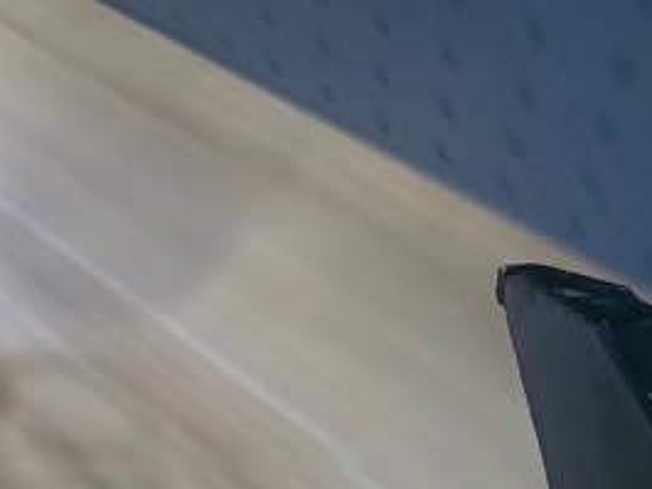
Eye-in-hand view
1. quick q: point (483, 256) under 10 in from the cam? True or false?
False.
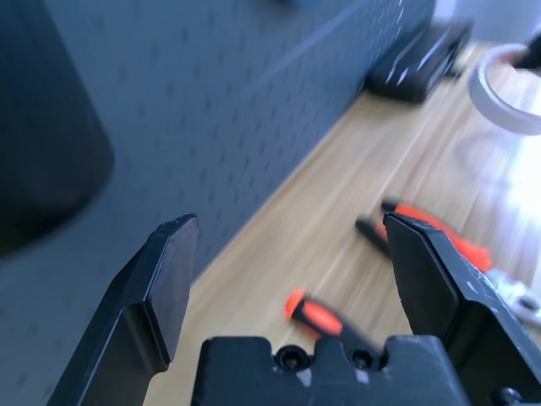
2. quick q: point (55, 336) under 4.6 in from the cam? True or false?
False.
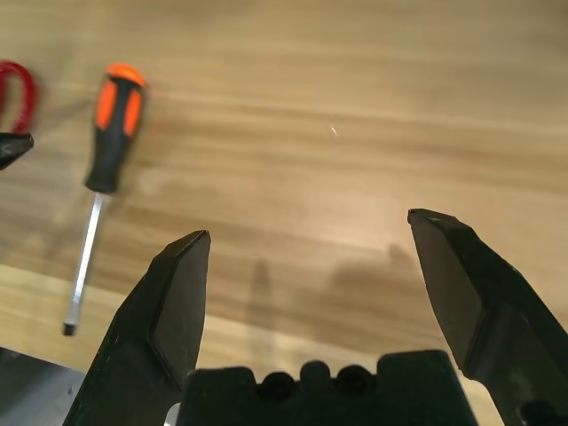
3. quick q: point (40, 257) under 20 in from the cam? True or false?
True.
